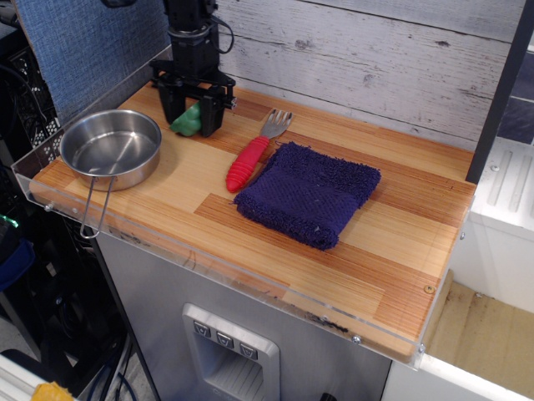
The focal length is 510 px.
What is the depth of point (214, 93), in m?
0.520
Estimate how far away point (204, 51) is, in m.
0.512
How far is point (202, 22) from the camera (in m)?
0.498
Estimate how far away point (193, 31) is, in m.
0.489
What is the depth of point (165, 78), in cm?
54.2
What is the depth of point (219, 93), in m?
0.524
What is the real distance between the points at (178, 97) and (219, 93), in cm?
6.2
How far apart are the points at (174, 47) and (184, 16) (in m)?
0.036
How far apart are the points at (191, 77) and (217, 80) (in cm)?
2.7
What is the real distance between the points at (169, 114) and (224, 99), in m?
0.073
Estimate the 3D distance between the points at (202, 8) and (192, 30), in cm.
2.2
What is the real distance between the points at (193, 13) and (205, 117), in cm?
10.5
